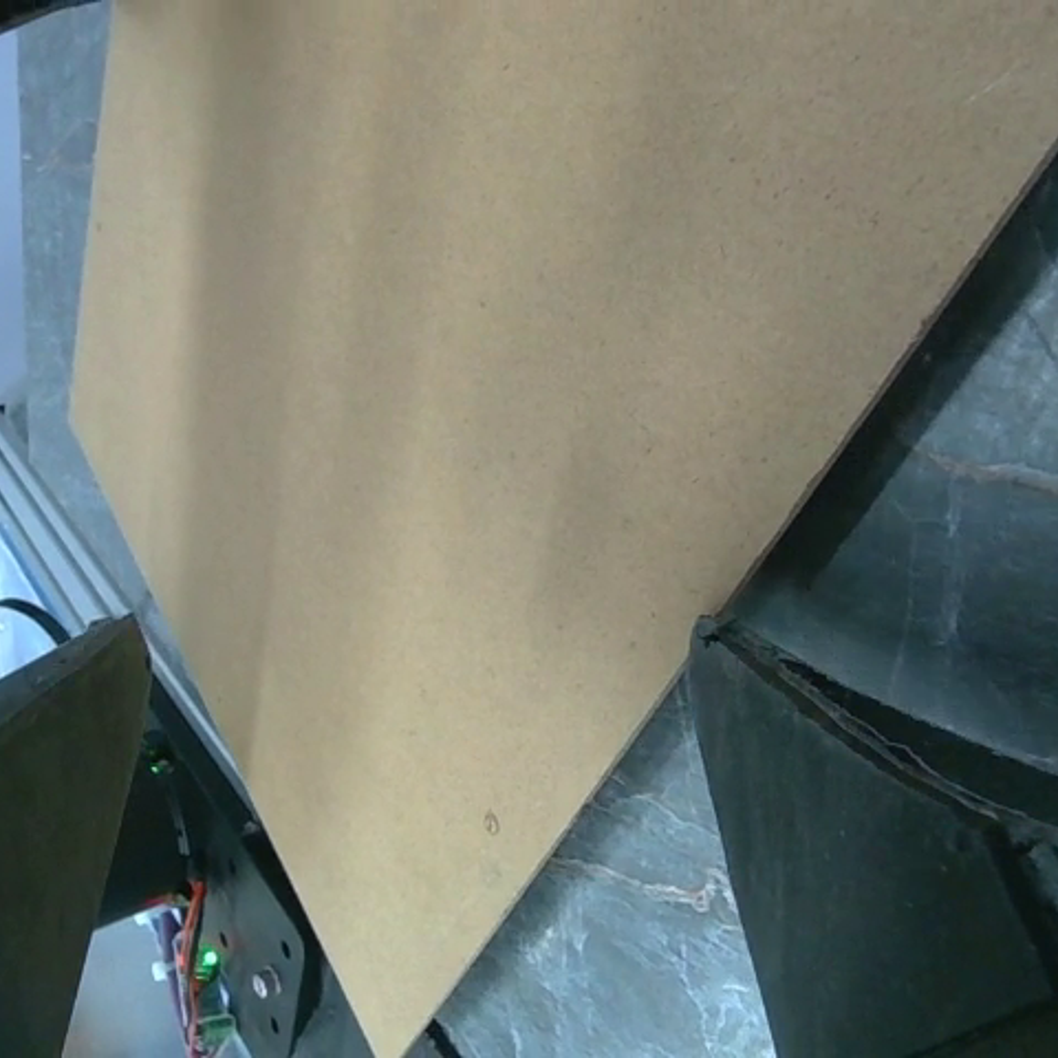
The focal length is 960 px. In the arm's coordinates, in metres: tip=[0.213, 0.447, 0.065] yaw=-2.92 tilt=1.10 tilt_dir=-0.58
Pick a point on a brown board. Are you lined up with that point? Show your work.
Brown board: at (534, 254)
Where the gripper would land if lowered straight down: (614, 594)
Offset right in the picture ~ -0.022 m
Offset up in the picture ~ 0.062 m
Picture right, in the arm's axes = (cos(yaw), sin(yaw)) = (cos(-2.92), sin(-2.92)) = (-0.976, -0.220)
Picture up, in the arm's axes = (-sin(yaw), cos(yaw)) = (0.220, -0.976)
Move = offset right * picture right + offset up * picture up = -0.022 * (-0.976, -0.220) + 0.062 * (0.220, -0.976) = (0.035, -0.056) m
New position = tip + move = (0.213, 0.447) + (0.035, -0.056) = (0.248, 0.391) m
Distance to move = sqrt(0.035**2 + (-0.056)**2) = 0.066 m
Lined up (within 0.02 m)? 0.066 >= 0.02, so no
